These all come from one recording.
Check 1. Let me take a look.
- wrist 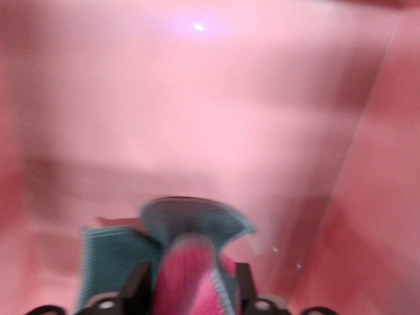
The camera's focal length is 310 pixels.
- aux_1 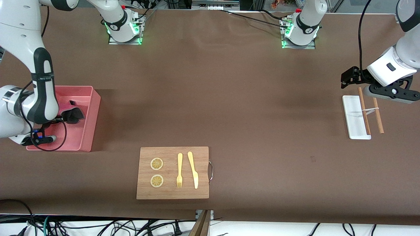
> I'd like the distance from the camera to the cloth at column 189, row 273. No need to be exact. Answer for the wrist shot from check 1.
about 145 mm
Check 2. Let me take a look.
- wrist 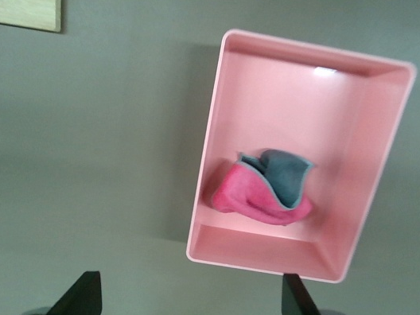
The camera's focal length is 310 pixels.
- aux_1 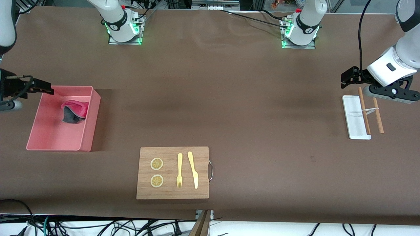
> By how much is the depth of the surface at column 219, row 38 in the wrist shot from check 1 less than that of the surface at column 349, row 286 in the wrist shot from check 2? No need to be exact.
392 mm
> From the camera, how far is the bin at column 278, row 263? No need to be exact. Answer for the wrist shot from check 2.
about 477 mm
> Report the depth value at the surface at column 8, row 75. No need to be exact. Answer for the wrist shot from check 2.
about 488 mm
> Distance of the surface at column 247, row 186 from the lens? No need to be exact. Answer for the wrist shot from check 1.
about 215 mm
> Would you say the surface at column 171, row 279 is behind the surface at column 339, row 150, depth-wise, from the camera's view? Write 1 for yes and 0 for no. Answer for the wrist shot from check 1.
0
